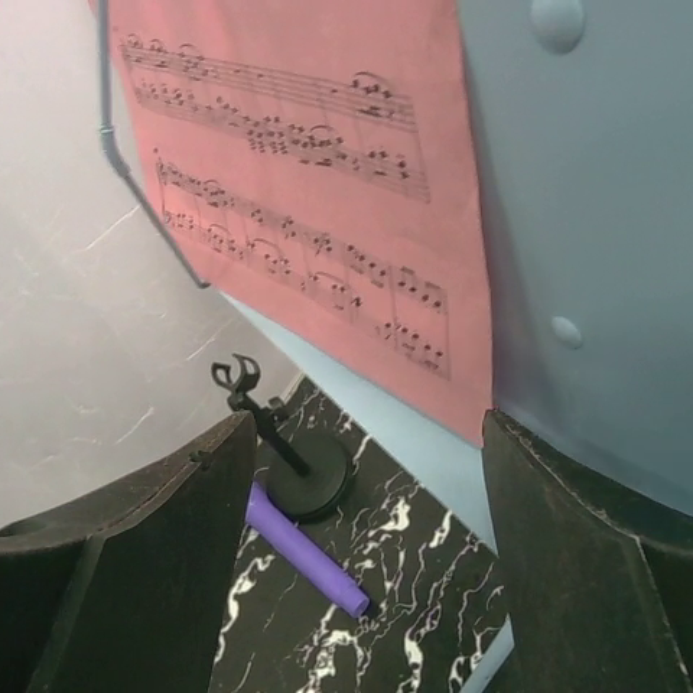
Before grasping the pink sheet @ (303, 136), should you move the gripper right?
Nope.
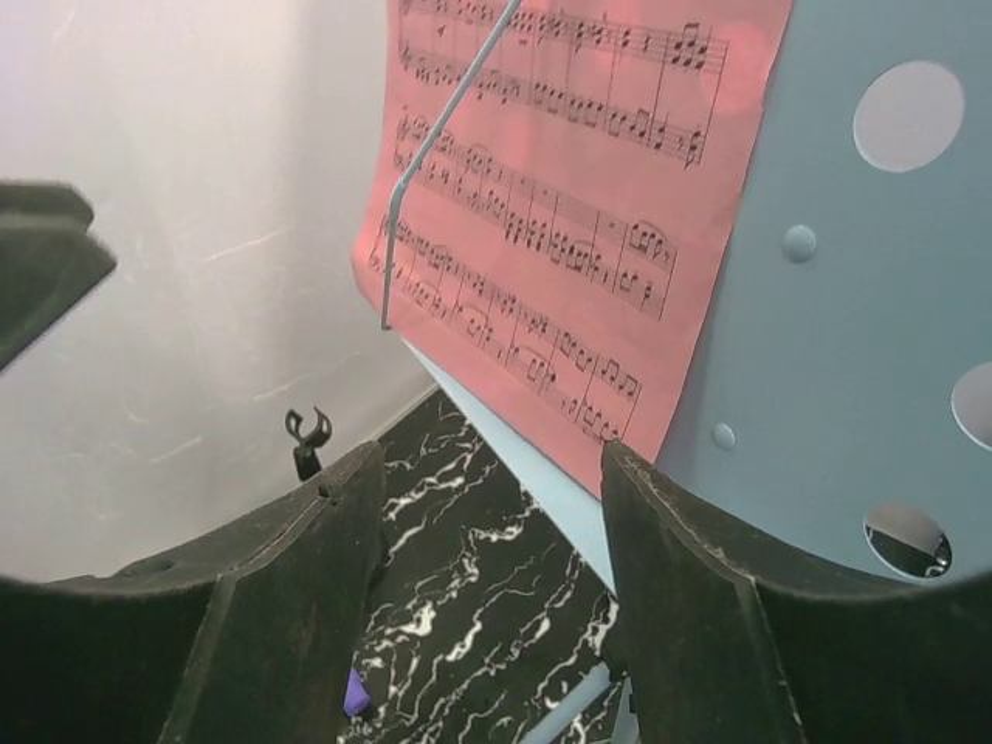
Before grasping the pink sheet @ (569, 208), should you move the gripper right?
Yep.
